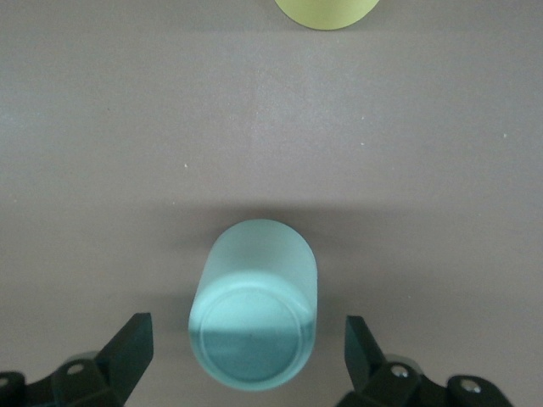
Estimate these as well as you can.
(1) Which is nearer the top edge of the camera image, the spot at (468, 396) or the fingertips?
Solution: The fingertips
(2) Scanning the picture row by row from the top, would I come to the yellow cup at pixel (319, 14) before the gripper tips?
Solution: Yes
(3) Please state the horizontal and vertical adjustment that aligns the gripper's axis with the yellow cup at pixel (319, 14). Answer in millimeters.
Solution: Right 38 mm and up 166 mm
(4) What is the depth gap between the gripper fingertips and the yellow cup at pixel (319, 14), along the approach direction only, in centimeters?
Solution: Approximately 4.4 cm
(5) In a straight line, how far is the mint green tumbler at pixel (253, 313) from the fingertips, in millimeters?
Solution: Approximately 33 mm
